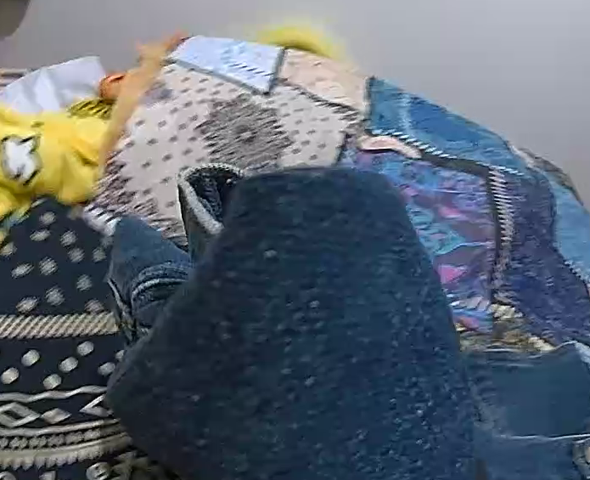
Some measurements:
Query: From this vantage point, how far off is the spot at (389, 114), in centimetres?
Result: 71.8 centimetres or so.
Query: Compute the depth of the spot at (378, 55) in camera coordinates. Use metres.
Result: It's about 1.379 metres away.
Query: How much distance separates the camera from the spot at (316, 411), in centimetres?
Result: Maybe 6.4 centimetres.
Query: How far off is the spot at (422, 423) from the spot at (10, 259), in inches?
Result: Somewhere around 13.4 inches.
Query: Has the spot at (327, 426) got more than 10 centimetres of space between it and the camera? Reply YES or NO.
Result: NO.
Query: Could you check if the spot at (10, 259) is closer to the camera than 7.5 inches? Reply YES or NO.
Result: NO.
